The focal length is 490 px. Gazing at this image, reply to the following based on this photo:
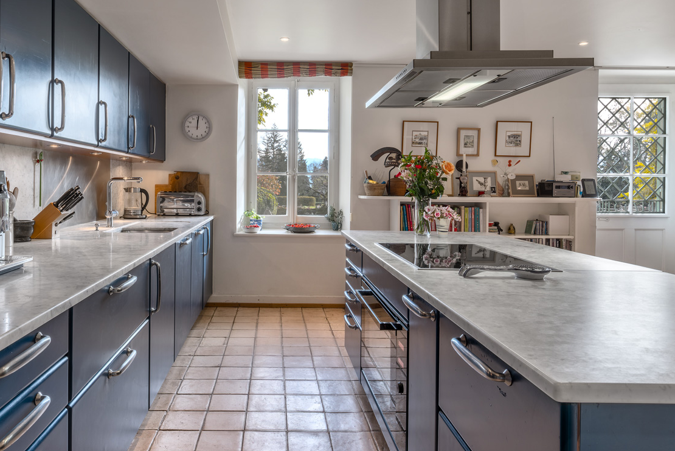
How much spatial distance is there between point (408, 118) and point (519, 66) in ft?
9.47

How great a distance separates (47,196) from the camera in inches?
115

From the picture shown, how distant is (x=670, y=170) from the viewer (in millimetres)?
5810

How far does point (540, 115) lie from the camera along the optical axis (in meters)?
5.20

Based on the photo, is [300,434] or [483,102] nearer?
[300,434]

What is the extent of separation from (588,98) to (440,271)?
4294mm

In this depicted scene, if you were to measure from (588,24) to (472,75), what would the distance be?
7.37 ft

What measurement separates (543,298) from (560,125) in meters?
4.38

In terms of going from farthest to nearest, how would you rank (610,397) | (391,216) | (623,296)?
1. (391,216)
2. (623,296)
3. (610,397)

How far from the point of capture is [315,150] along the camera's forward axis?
5.25 m

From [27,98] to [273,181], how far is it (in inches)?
136

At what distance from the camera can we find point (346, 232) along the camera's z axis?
3.31m

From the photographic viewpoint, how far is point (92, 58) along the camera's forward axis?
261 centimetres

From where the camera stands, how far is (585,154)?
526cm

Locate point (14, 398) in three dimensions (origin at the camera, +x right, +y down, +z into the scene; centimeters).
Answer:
(-70, 38, 100)

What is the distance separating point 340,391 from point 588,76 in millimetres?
4279

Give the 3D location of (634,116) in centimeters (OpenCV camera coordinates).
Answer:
(331, -122, 580)

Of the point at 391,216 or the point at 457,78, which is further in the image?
the point at 391,216

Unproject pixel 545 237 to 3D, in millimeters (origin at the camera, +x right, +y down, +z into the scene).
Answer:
(2038, 122, 5028)

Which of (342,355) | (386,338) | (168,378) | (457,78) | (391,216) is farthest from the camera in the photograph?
(391,216)

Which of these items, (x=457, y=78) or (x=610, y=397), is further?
(x=457, y=78)

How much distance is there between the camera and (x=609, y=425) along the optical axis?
2.62ft

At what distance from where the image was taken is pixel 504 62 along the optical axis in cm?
213
